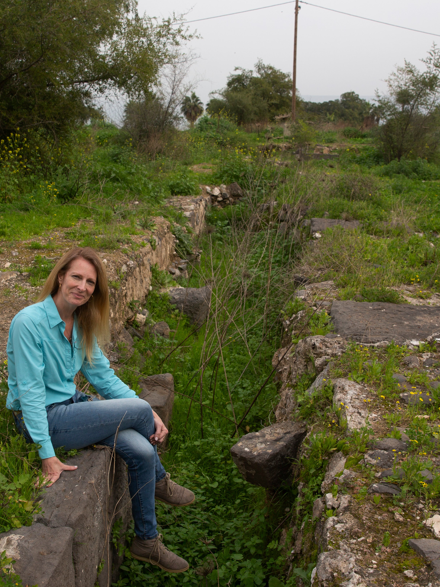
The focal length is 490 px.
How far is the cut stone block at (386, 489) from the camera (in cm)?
256.1
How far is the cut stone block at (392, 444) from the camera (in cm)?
289.8
